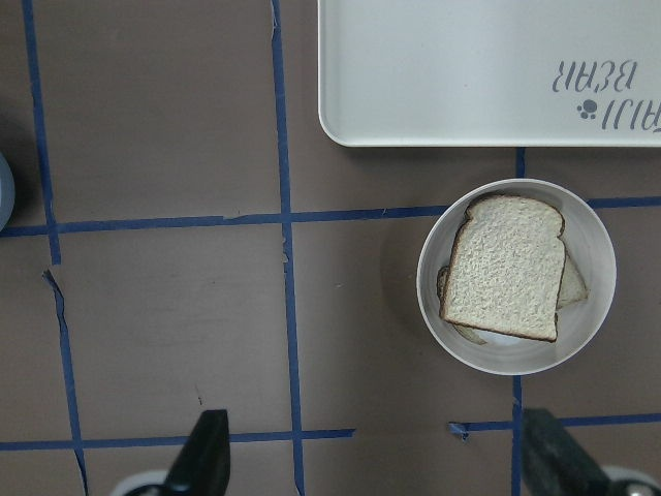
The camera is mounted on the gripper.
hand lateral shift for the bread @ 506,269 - 152 millimeters right.
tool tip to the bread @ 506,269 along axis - 306 millimeters.
